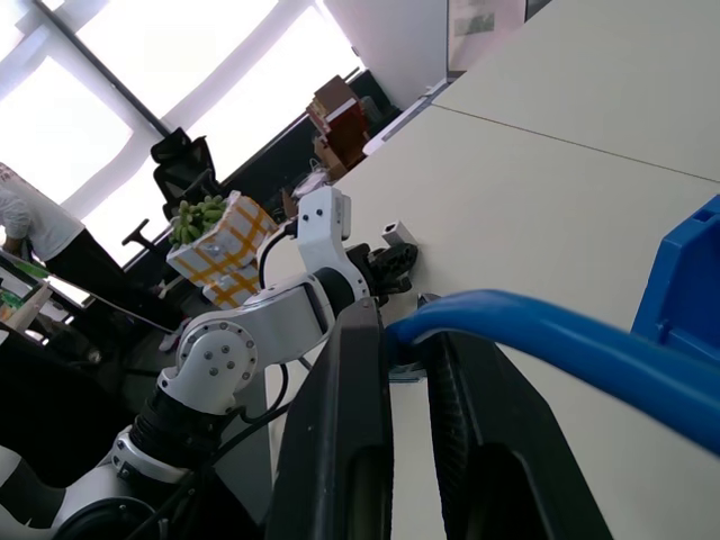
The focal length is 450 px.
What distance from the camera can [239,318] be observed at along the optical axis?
0.961 ft

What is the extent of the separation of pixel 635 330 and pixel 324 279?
20.9cm

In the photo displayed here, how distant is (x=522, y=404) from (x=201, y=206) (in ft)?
5.352

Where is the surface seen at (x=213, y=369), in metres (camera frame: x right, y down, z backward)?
(-0.092, 0.065, -0.289)

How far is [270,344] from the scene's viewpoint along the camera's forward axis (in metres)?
0.295

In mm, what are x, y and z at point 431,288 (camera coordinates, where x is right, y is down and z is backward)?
(67, 16, -386)

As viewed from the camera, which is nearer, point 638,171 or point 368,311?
point 368,311

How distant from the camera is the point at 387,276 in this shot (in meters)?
0.400

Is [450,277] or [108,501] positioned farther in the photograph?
[450,277]

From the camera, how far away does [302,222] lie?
363 mm

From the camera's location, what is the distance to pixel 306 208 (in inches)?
14.30

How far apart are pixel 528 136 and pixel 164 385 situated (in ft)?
1.348

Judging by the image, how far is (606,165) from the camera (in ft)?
1.176

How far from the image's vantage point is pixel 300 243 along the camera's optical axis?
0.358 m

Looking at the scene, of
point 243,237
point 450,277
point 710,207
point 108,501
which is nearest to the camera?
point 710,207

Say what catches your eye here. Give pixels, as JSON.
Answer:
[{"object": "blue cable", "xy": [540, 339]}]

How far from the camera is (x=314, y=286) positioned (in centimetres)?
31.8

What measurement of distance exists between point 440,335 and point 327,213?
11.05 inches
